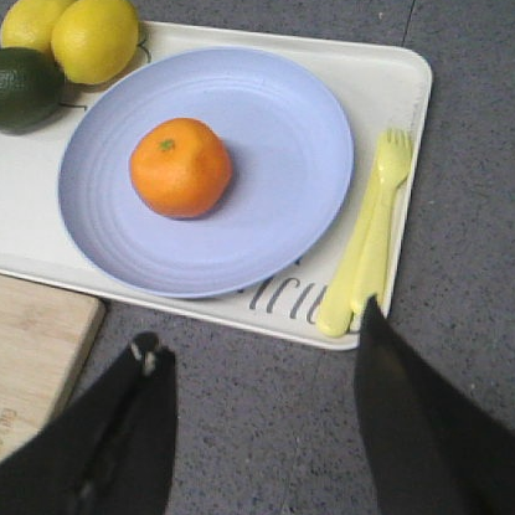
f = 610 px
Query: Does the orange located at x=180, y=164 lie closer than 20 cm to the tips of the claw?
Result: Nope.
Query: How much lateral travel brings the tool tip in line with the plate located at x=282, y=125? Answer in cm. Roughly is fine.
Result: Roughly 2 cm to the right for the plate located at x=282, y=125.
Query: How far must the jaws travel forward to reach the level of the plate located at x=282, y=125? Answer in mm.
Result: 399 mm.
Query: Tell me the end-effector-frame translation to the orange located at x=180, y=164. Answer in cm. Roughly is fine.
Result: In the gripper's frame, the offset from the fingertips to the orange located at x=180, y=164 is 5 cm to the left, 5 cm down and 31 cm forward.
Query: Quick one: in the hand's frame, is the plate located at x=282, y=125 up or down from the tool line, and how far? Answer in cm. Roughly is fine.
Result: The gripper's vertical error to the plate located at x=282, y=125, expressed in its own frame, is 4 cm down.
